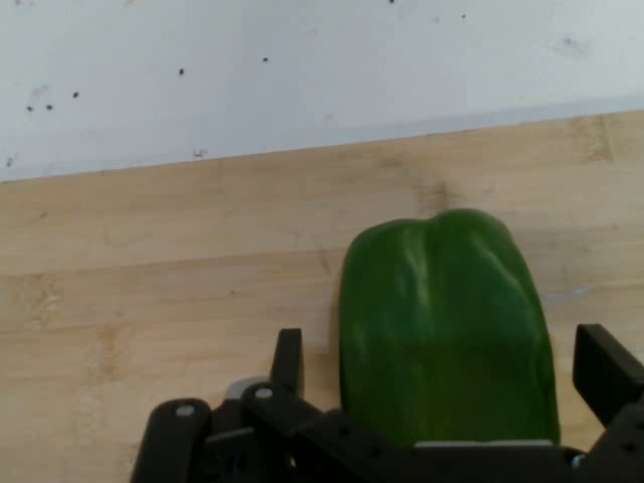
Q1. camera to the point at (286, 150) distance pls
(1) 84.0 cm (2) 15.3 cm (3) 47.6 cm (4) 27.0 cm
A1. (4)

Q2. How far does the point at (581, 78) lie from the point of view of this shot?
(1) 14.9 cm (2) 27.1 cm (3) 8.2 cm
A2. (2)

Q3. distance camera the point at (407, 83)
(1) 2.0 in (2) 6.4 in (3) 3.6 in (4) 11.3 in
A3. (4)

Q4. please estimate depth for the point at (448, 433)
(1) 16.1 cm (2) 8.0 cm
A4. (1)

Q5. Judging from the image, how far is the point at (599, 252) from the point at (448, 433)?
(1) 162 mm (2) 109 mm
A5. (2)

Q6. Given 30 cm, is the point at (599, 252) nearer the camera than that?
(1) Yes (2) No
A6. (1)

